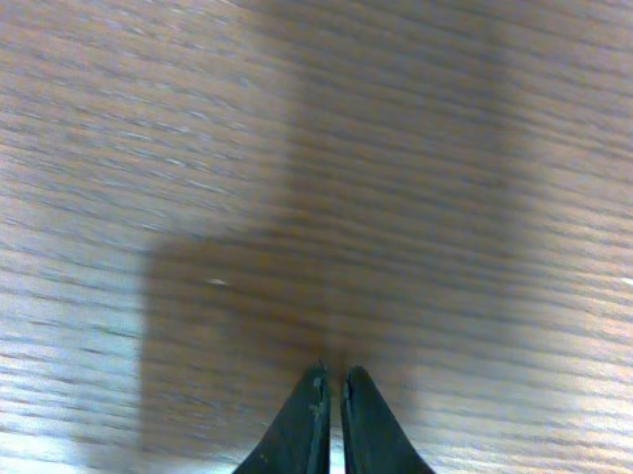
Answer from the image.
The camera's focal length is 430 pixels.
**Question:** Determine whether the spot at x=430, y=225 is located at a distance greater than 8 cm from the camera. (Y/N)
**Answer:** Y

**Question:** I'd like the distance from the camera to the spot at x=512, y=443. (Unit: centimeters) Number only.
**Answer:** 10.4

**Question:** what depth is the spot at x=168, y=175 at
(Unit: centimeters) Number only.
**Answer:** 9.2

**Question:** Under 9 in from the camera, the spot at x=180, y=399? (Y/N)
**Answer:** Y

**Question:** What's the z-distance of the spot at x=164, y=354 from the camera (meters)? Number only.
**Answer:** 0.094

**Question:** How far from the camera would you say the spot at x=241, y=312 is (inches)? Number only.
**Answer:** 3.8

